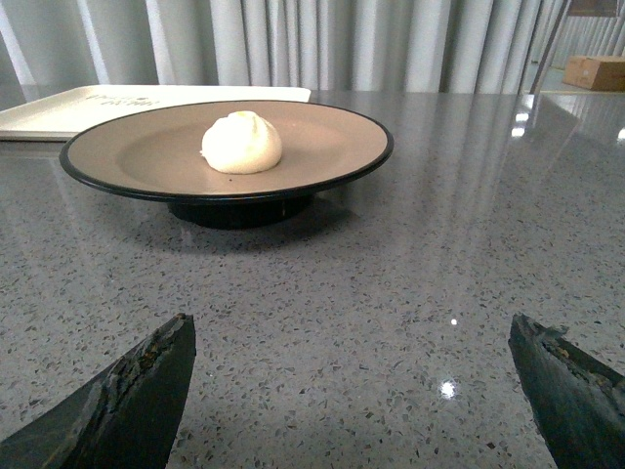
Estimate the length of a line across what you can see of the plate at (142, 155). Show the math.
Real size ≈ 20.8 cm
Opposite edges: (61, 162), (393, 143)
Apparent size = sqrt((393 - 61)^2 + (162 - 143)^2) = 333 px
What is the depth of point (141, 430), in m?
0.07
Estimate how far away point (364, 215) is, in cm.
27.5
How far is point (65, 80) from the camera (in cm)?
72.7
